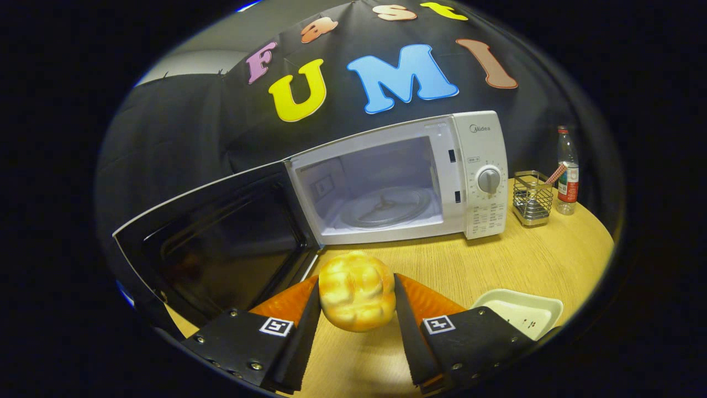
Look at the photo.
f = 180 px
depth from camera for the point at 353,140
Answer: Approx. 26.0 centimetres.
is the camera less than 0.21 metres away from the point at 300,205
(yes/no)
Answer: No.
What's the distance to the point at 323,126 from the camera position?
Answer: Approx. 62.5 centimetres.
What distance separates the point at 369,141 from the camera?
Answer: Approx. 25.6 centimetres.
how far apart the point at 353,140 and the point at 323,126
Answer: Approx. 45.3 centimetres.
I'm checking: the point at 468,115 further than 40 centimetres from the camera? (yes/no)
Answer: No.
